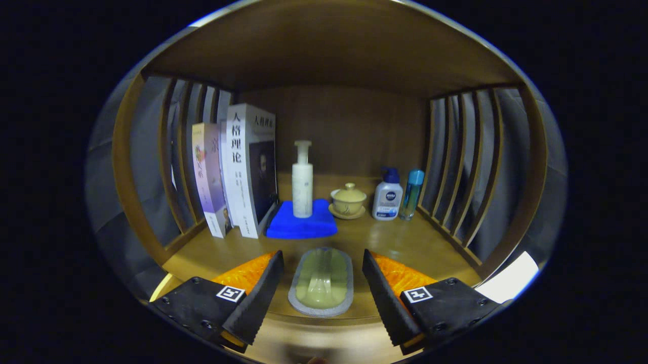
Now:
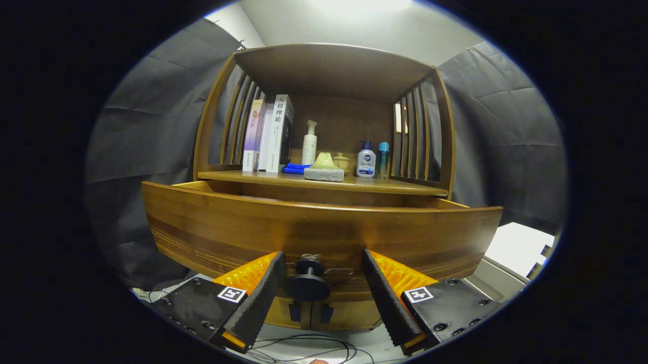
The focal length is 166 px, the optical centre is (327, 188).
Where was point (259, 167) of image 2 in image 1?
[233, 223]
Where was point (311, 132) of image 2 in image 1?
[302, 160]
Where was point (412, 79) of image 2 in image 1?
[477, 77]
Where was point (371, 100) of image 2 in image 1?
[396, 92]
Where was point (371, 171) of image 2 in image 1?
[394, 212]
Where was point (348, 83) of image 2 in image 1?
[360, 67]
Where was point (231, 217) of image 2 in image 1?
out of view
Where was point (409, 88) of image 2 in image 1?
[467, 87]
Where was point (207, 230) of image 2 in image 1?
out of view
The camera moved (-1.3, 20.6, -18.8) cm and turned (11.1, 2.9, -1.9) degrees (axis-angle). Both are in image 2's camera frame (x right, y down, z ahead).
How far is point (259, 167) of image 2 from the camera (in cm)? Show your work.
In image 1: (233, 223)
Lens distortion: too large to triangulate
Depth by eye ~ 46.1 cm
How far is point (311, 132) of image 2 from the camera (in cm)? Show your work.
In image 1: (302, 160)
Lens distortion: too large to triangulate
Depth by eye ~ 51.4 cm
